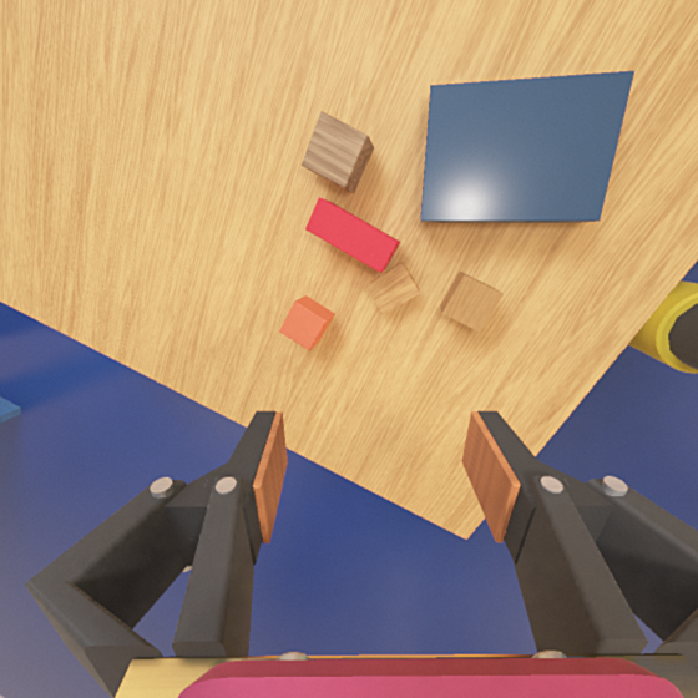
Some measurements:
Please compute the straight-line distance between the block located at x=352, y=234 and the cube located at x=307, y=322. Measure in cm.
Taking depth into account, the block located at x=352, y=234 and the cube located at x=307, y=322 are 11.3 cm apart.
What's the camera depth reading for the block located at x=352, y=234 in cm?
The block located at x=352, y=234 is at a depth of 34.7 cm.
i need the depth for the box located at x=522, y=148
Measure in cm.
The photo places the box located at x=522, y=148 at a depth of 29.9 cm.
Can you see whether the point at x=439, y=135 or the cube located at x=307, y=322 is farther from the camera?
Out of the point at x=439, y=135 and the cube located at x=307, y=322, the one further from the camera is the cube located at x=307, y=322.
